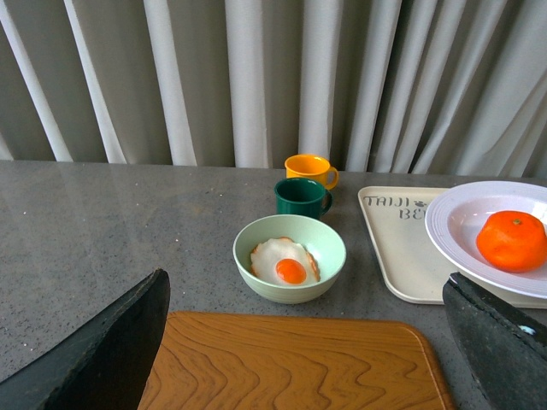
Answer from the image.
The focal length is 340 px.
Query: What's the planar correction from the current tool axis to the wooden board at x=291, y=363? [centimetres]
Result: right by 0.8 cm, down by 21.0 cm
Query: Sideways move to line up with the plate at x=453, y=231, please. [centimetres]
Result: right by 24.4 cm
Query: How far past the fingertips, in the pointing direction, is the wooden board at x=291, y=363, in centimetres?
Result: 12.3 cm
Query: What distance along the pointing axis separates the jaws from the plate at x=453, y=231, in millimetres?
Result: 318 mm
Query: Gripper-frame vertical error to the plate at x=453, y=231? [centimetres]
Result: down by 19.5 cm
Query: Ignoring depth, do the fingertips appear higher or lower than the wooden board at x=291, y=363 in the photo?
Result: higher
